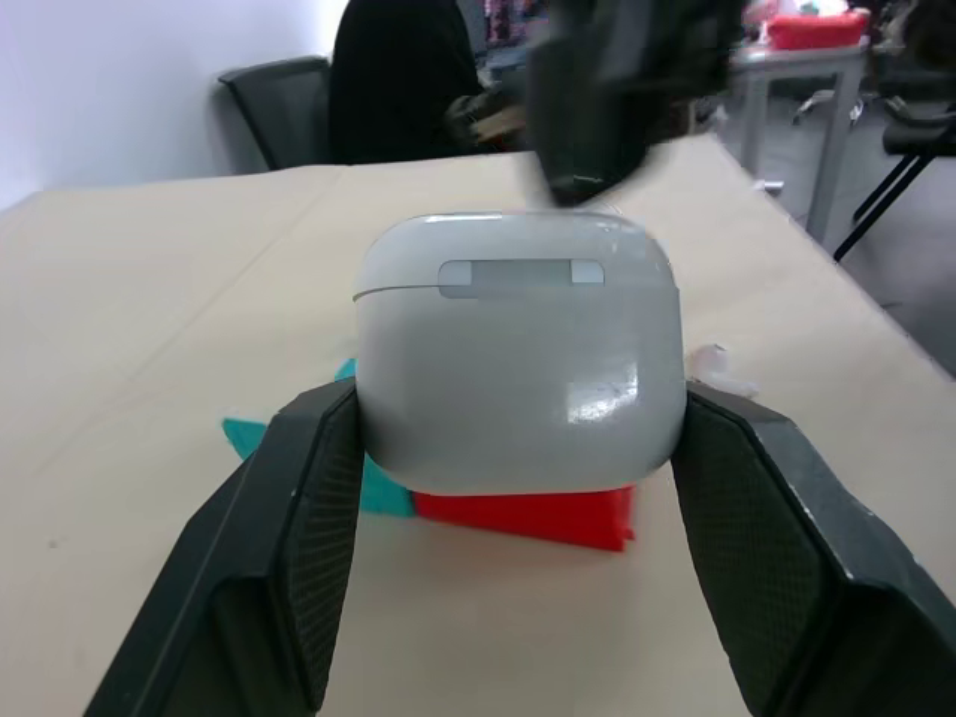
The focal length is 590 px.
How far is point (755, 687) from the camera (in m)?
0.068
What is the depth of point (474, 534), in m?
0.217
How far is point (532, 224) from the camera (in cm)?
9.0
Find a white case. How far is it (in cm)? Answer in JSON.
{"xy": [516, 366], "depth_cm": 8.7}
